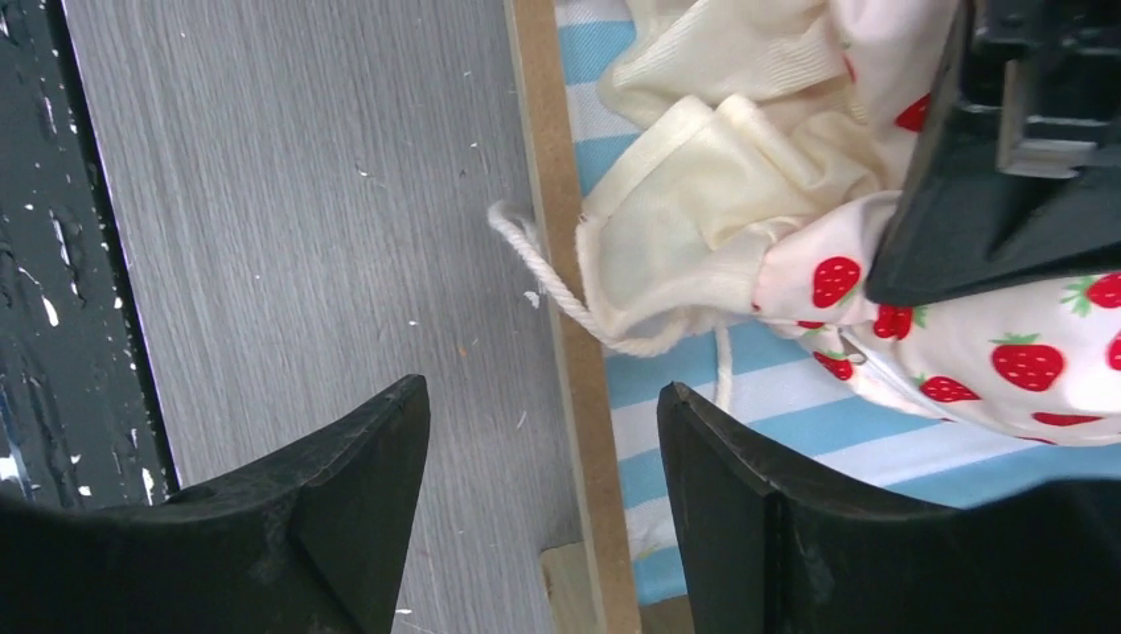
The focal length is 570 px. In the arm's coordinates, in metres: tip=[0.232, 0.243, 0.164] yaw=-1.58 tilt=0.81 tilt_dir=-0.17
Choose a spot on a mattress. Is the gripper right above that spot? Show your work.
Mattress: at (955, 465)
Spot straight below the gripper: (498, 335)
Gap right in the picture: about 0.186 m
Gap up in the picture: about -0.048 m
Picture right, in the arm's axes = (cos(yaw), sin(yaw)) = (cos(-1.58), sin(-1.58)) = (-0.009, -1.000)
Picture up, in the arm's axes = (-sin(yaw), cos(yaw)) = (1.000, -0.009)
Move = gap right * picture right + gap up * picture up = 0.186 * (-0.009, -1.000) + (-0.048) * (1.000, -0.009) = (-0.050, -0.186) m
Target = tip + move = (0.232, 0.243) + (-0.050, -0.186) = (0.182, 0.057) m
Distance to move = sqrt((-0.050)^2 + (-0.186)^2) = 0.193 m
Lined up (within 0.02 m)? 0.193 >= 0.02, so no
